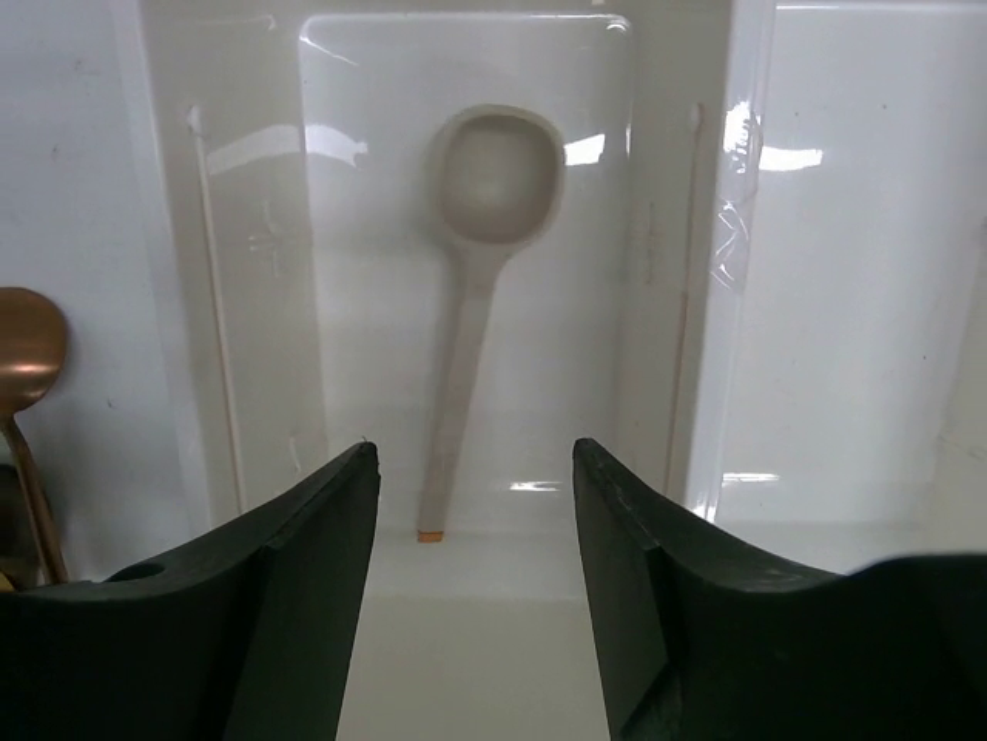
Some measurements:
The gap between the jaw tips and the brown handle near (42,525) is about 9.1 inches.
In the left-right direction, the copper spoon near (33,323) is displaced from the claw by 7.0 inches left.
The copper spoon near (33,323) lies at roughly 9.4 inches from the camera.
